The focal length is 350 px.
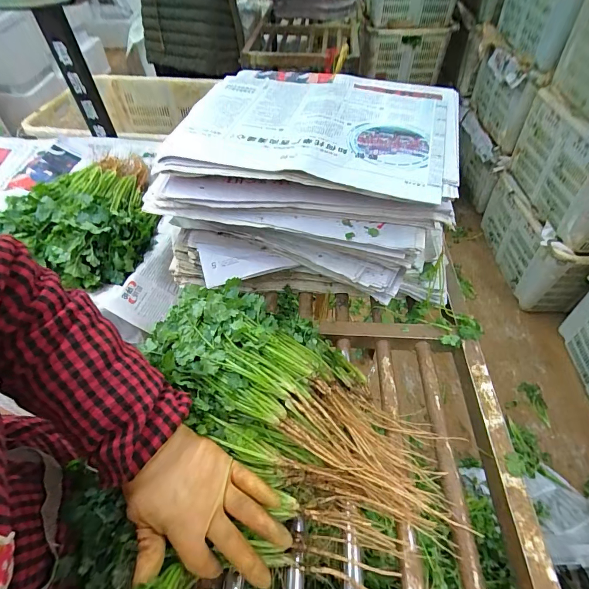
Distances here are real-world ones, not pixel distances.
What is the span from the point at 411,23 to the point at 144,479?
244.4 centimetres

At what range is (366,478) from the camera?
371mm

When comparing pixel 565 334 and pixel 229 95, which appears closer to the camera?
pixel 229 95

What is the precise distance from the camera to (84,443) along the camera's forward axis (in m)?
0.302

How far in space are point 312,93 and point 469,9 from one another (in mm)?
2290

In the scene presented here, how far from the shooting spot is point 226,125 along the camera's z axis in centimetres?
51.8

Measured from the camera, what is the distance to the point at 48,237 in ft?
1.853

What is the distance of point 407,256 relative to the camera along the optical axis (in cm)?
46.8

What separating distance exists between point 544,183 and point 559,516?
1189 mm

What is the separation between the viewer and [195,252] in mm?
560

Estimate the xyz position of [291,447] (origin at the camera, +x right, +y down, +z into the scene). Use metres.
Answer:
(-0.003, 0.163, 0.372)

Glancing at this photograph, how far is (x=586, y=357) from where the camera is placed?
1.328m

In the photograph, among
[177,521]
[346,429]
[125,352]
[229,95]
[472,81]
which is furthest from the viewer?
[472,81]

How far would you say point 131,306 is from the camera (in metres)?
0.564

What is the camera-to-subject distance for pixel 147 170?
30.63 inches

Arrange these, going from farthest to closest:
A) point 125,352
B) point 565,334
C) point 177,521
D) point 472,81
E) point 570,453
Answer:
point 472,81
point 565,334
point 570,453
point 125,352
point 177,521

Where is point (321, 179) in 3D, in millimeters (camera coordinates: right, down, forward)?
(33, -144, 436)

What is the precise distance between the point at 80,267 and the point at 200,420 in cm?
34.6

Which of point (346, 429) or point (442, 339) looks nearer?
point (346, 429)

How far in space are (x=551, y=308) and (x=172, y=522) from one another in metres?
1.782

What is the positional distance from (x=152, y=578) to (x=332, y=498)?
0.184 meters

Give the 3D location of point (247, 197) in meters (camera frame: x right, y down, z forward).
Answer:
(-0.064, -0.134, 0.481)

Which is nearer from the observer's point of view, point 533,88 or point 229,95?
point 229,95
